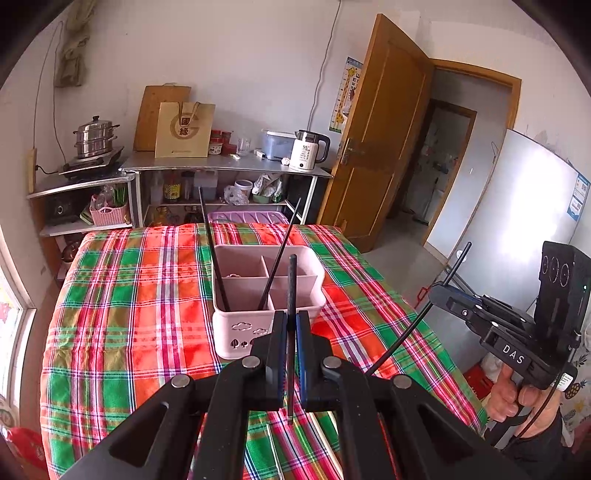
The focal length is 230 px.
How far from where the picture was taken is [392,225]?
119.35 inches

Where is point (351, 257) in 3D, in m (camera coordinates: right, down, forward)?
(0.166, -0.003, 0.629)

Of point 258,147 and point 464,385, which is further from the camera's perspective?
point 258,147

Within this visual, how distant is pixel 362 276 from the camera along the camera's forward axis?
56.5 centimetres

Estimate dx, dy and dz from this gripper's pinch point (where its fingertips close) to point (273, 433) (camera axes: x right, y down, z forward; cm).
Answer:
(-2.5, 19.4, 10.2)

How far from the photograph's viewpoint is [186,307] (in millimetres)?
361

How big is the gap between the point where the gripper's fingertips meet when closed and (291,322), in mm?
17

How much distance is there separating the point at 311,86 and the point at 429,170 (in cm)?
287.2

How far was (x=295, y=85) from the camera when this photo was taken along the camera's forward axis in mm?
1270

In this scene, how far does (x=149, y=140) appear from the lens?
1.068 m

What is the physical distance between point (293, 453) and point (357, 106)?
151.6cm

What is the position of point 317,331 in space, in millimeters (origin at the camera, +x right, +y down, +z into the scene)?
(44, 130, 388)

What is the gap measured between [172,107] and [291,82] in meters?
0.860

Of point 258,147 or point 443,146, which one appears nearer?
point 258,147

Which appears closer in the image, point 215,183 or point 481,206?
point 481,206

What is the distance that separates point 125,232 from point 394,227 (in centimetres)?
320.2

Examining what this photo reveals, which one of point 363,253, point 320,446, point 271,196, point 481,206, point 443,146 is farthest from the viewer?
point 443,146

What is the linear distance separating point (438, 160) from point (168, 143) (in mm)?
3962

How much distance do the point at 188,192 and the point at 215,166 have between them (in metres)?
0.447

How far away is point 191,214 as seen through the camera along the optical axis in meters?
1.473

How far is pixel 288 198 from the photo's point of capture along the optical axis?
167.3 centimetres

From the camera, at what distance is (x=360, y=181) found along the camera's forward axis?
1511mm

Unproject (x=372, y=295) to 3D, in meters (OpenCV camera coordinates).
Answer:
(0.188, 0.087, 0.512)

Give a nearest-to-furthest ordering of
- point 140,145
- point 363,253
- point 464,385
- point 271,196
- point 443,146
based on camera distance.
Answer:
point 464,385
point 140,145
point 271,196
point 363,253
point 443,146

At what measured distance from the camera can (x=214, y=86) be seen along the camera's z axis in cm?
108.7

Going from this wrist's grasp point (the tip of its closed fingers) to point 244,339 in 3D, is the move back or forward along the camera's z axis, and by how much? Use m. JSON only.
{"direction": "forward", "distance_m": 0.168}

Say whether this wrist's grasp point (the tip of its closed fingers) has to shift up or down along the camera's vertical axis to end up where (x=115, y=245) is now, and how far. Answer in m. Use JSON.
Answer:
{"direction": "up", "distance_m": 0.066}
